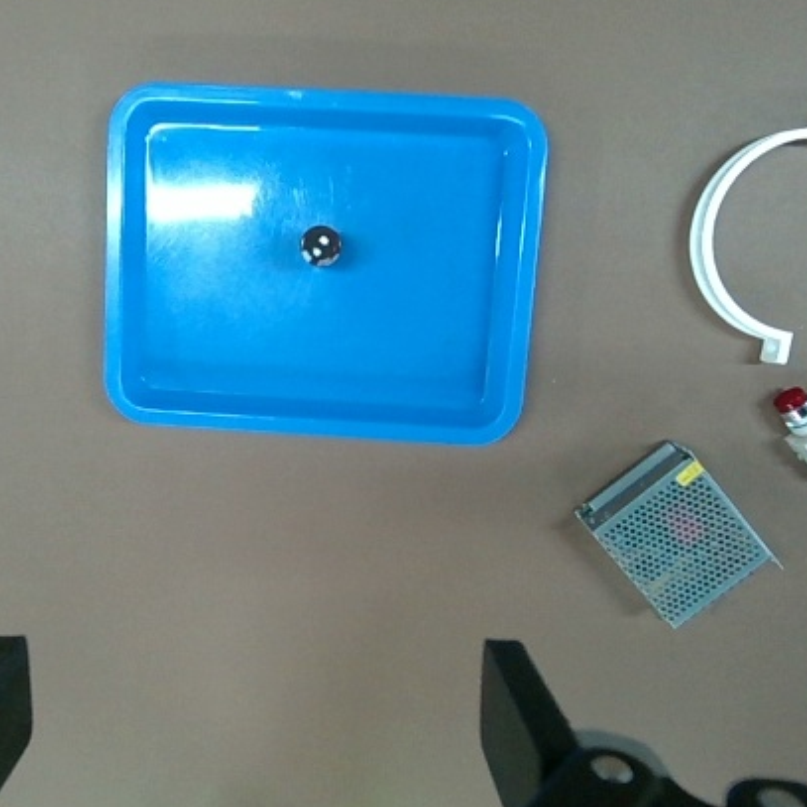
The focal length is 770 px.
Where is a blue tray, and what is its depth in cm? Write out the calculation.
Pixel: (129, 264)
Edges: (108, 253), (534, 274)
Apparent size = sqrt((534 - 108)^2 + (274 - 253)^2) = 427 px
Real size: about 33.2 cm
Distance = focal length * real size / apparent size = 770 * 33.2 / 427 = 59.9 cm
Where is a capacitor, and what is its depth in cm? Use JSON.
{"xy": [322, 244], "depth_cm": 56.9}
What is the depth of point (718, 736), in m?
0.675
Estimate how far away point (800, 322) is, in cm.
61.4
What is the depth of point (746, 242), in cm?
60.6
